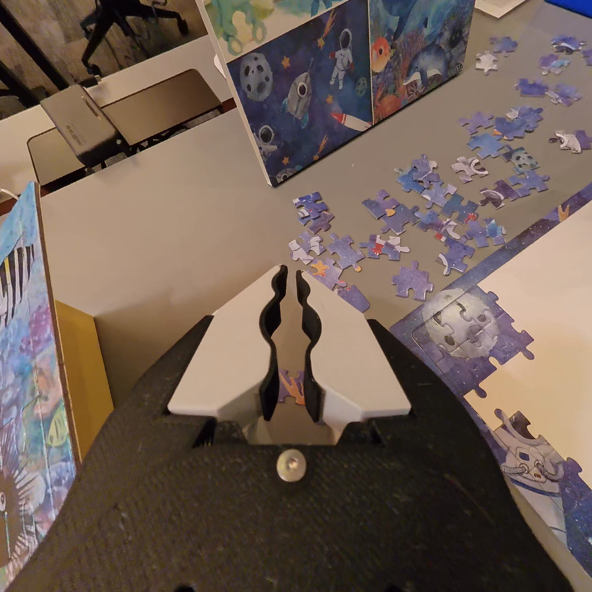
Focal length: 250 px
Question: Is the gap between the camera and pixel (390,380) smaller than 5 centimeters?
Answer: No

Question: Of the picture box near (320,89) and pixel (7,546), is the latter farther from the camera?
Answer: No

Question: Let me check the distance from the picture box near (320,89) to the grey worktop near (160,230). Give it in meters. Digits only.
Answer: 0.22

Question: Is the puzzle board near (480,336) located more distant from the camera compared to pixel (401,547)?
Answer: Yes

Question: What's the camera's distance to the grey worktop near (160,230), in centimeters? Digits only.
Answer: 28

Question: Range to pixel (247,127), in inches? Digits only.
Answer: 9

